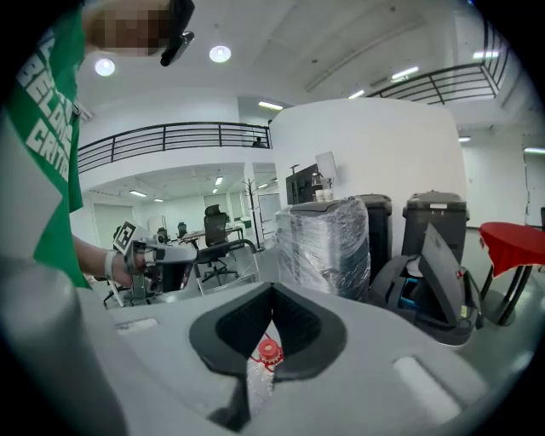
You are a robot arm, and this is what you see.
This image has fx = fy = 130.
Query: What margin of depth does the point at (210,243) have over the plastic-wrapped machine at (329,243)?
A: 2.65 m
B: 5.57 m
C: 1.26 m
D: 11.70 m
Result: C
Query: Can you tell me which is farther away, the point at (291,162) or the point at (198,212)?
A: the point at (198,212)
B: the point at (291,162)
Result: A
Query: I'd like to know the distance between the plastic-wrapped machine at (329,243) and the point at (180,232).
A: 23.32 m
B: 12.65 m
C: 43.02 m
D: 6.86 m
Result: D
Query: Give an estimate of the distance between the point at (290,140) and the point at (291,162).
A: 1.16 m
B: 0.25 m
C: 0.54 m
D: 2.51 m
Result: C
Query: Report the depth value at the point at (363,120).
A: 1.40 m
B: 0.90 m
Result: A
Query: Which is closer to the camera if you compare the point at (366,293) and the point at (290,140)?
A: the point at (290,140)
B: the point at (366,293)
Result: B
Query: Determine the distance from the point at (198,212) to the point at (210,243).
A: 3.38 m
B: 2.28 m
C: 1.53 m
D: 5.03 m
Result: D
